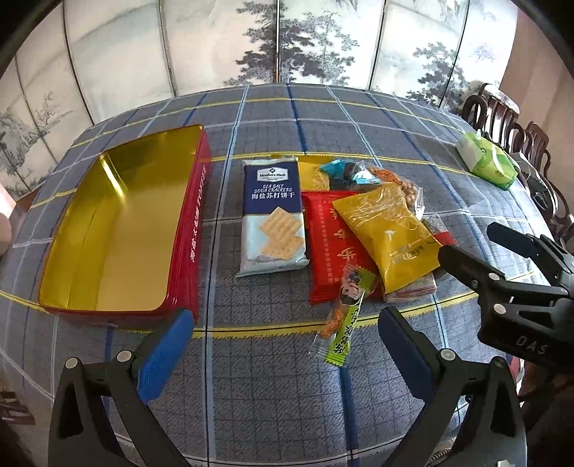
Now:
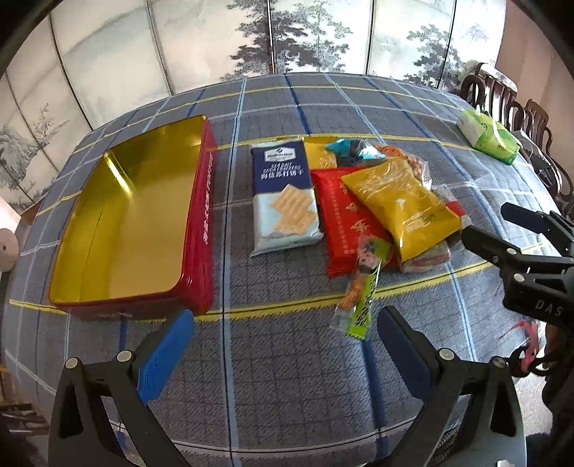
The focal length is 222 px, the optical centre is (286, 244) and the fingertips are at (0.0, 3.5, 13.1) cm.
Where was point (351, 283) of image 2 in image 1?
[333, 312]
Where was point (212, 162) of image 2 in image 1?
[205, 175]
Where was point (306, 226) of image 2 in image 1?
[293, 251]
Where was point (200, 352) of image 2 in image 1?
[182, 366]
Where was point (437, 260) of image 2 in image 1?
[422, 292]
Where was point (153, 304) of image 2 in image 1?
[139, 319]
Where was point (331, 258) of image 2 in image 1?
[315, 285]
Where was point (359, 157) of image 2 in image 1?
[352, 181]
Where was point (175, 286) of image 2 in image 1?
[160, 306]
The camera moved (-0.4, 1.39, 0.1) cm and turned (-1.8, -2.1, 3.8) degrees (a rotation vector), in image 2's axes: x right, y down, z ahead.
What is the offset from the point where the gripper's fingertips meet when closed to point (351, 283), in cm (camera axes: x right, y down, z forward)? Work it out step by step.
In image 1: (333, 312)
Lens distortion: too large to triangulate
Depth by eye ≈ 15.3 cm
Right of the camera ≈ 4.7 cm
Down from the camera ≈ 2.8 cm
Offset = (right, down, depth) - fingertips = (4.7, 2.8, 15.3) - (0.0, 3.5, 13.1) = (4.7, -0.7, 2.2) cm
Between the fingers? no
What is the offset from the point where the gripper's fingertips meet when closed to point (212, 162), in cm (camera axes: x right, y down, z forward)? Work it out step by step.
In image 1: (205, 175)
Lens distortion: too large to triangulate
Depth by eye ≈ 22.7 cm
Right of the camera ≈ -8.3 cm
Down from the camera ≈ -9.2 cm
Offset = (right, down, depth) - fingertips = (-8.3, -9.2, 22.7) - (0.0, 3.5, 13.1) = (-8.3, -12.7, 9.6) cm
Between the fingers? no
